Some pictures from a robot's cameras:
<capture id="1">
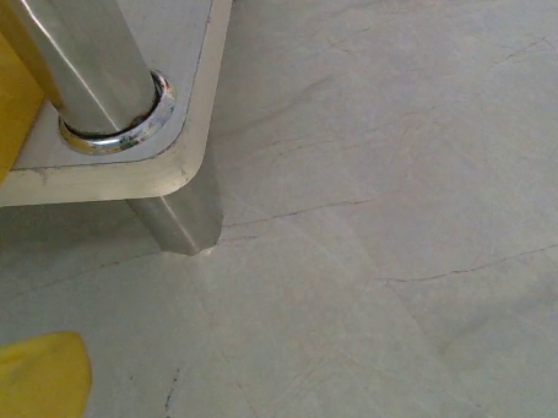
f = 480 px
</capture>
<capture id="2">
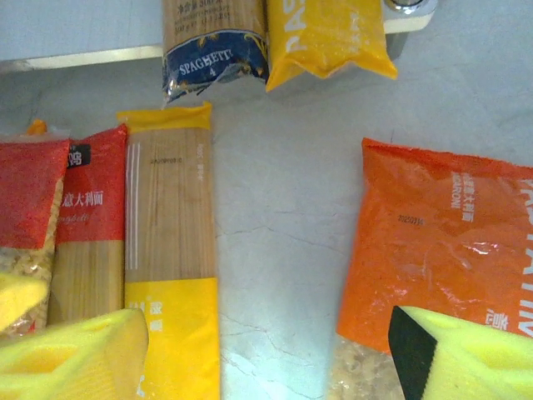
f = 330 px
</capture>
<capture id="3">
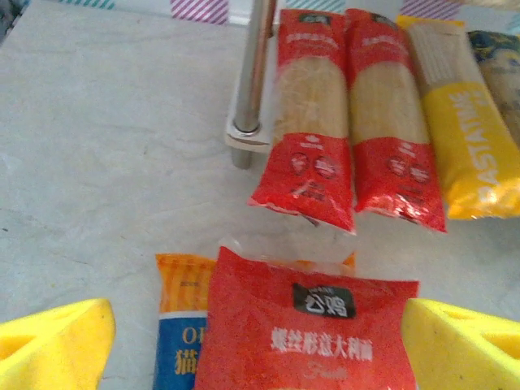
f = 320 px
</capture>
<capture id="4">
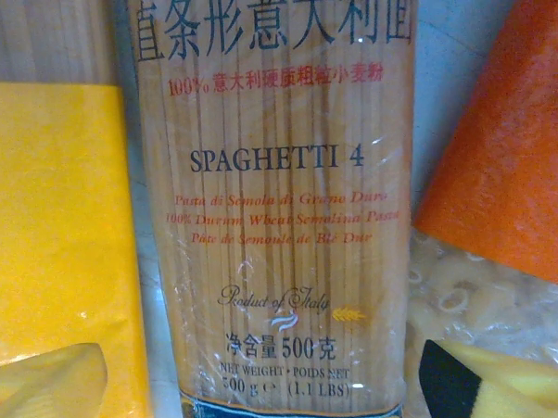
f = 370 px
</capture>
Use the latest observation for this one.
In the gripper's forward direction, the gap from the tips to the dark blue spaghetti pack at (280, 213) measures 0.022m.
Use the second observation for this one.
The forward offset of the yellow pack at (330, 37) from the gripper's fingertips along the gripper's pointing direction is 0.147m.
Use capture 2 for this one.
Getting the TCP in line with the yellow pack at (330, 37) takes 0.038m to the right and 0.074m up.
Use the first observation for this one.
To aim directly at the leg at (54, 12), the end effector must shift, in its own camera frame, up.
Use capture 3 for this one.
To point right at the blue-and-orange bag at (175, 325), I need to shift 0.063m to the left and 0.128m down.
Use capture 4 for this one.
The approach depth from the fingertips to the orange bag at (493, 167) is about 0.032m.
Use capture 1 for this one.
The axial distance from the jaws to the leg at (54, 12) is 0.033m.
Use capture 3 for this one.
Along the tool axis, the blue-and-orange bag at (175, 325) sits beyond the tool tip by 0.112m.
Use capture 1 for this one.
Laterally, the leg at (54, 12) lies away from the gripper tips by 0.055m to the left.
